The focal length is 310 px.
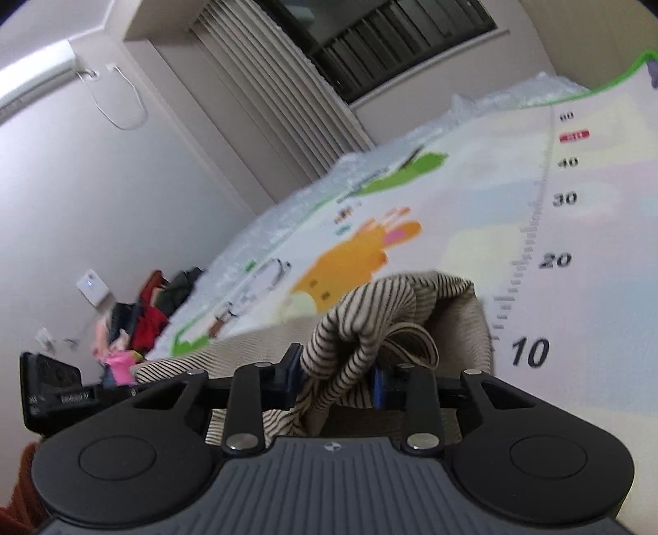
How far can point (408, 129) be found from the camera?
197.9 centimetres

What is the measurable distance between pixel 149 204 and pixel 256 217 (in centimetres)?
76.5

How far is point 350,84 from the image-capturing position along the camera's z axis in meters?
2.025

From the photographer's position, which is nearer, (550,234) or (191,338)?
(550,234)

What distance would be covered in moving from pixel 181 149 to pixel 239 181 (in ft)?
1.614

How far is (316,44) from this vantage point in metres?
1.874

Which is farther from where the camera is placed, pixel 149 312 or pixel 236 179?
pixel 236 179

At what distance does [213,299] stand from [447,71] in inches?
76.89

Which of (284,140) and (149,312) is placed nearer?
(149,312)

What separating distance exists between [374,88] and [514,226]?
213.6cm

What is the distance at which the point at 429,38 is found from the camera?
1552 millimetres

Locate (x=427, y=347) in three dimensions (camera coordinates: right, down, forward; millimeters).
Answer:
(46, 33, 140)

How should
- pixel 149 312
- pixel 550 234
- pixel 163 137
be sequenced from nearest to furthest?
pixel 550 234, pixel 149 312, pixel 163 137

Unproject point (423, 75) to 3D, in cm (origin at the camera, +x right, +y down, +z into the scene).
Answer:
(62.4, -138.0, 167.7)

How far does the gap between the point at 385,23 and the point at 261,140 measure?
4.440 feet

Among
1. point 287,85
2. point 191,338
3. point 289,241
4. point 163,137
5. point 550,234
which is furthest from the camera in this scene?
point 287,85

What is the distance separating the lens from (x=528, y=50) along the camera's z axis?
1.189 meters

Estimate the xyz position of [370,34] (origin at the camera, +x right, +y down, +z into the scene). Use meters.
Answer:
(0.283, -1.781, 1.689)

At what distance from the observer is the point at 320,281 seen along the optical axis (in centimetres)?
48.6

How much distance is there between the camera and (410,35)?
5.220 ft

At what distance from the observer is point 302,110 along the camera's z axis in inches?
82.18

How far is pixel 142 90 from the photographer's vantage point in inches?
61.40

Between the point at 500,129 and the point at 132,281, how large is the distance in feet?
5.886
